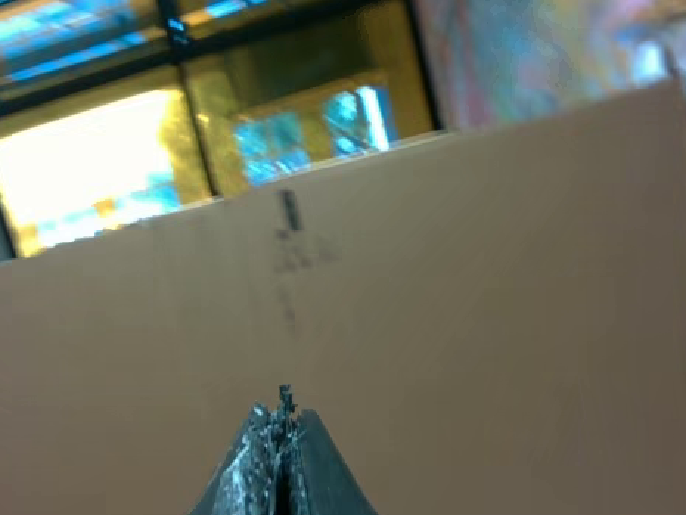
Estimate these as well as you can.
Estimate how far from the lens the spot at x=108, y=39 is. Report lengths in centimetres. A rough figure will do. The depth is 225 centimetres.
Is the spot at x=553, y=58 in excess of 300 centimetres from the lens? nope
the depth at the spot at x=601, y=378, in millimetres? It's about 766 millimetres away.
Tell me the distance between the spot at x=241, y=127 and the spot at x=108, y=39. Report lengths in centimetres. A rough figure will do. 79 centimetres or so.
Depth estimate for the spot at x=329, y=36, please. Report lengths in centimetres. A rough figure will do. I'd estimate 232 centimetres.
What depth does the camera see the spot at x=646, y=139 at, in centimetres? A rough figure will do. Maybe 72 centimetres.
